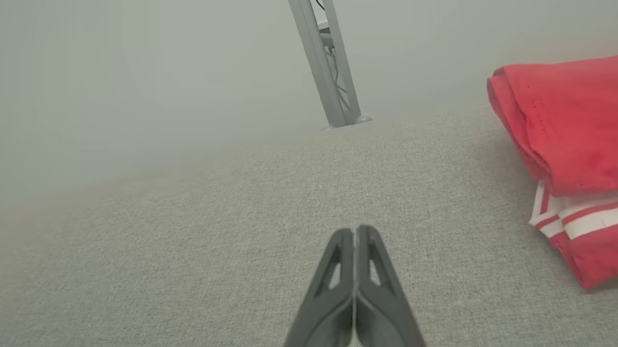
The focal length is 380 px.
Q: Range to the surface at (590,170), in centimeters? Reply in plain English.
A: The surface at (590,170) appears at a camera distance of 17.7 cm.
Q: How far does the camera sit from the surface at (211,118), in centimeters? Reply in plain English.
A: In this image, the depth of the surface at (211,118) is roughly 79.9 cm.
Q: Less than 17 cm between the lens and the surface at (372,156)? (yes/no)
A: No.
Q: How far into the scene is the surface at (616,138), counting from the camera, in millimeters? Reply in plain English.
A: From the lens, the surface at (616,138) is about 186 mm away.
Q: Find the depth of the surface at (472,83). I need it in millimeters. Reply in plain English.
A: Relative to the camera, the surface at (472,83) sits at a depth of 683 mm.
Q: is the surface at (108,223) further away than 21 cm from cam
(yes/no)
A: Yes.
